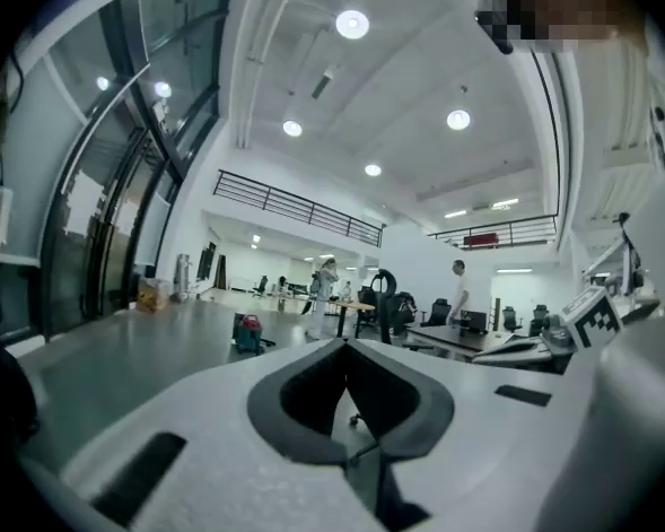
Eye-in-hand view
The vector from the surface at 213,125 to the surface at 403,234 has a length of 652 cm.
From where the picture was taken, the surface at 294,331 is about 337 cm away.
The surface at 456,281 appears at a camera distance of 383 cm.
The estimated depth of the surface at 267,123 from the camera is 401 cm.
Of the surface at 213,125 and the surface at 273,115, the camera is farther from the surface at 273,115.
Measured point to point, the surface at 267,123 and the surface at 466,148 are 662 cm apart.
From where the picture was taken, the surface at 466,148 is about 407 cm away.
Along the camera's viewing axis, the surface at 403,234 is 566 cm out.
